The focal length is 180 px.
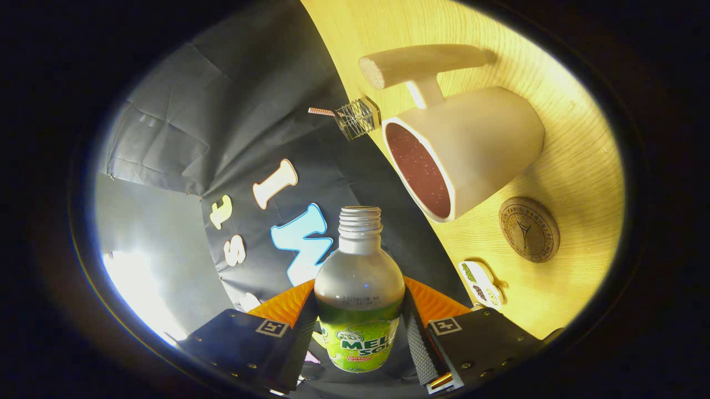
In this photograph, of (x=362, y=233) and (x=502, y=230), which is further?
(x=502, y=230)

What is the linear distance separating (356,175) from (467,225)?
515 mm

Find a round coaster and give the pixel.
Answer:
[529, 229]

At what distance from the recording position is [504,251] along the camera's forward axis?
180mm

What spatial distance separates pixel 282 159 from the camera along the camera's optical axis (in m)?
0.832

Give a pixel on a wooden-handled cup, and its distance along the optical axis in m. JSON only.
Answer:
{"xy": [466, 149], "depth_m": 0.065}

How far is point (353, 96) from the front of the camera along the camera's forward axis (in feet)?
1.508

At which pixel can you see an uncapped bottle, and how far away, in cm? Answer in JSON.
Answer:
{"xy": [359, 288], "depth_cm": 9.4}

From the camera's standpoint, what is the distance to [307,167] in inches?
30.62

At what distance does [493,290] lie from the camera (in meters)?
0.218

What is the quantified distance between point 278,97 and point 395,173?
2.172ft

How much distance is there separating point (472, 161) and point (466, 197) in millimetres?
19

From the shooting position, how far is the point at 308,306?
9.9 cm

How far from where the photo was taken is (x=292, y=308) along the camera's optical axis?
3.44 inches

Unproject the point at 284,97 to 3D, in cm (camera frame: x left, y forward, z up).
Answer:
(35.1, 63.5, 57.7)

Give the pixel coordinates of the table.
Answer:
[577, 166]

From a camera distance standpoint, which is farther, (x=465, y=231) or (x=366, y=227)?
(x=465, y=231)

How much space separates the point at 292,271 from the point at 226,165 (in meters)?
0.827

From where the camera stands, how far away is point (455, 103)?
0.227ft

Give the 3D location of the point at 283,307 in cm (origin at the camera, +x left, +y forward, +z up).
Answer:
(4.7, 8.7, -7.0)
